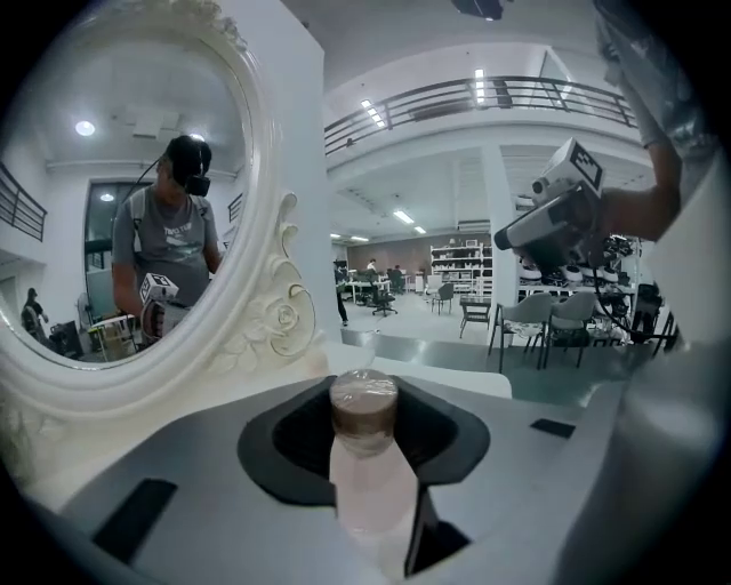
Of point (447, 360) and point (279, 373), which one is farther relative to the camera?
point (447, 360)

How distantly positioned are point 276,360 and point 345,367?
0.408 feet

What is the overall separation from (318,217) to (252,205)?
177 millimetres

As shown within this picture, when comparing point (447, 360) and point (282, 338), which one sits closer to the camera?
point (282, 338)

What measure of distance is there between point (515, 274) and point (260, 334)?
6.926 feet

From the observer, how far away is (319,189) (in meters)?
0.382

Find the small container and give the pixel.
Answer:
(364, 415)

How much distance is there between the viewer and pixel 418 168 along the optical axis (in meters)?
2.074

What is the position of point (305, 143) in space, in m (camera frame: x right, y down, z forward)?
(-0.134, -0.355, 0.322)

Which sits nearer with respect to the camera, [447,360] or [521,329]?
[521,329]

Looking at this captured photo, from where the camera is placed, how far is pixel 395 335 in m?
2.806

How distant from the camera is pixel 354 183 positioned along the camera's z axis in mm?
2361

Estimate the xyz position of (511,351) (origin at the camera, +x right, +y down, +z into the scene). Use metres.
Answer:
(1.636, 0.643, 1.502)

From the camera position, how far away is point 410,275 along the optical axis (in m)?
4.532

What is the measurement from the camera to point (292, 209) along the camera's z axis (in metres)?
0.291

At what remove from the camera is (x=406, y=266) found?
4499 mm

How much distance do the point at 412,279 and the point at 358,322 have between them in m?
2.027

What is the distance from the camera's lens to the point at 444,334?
266.3 cm
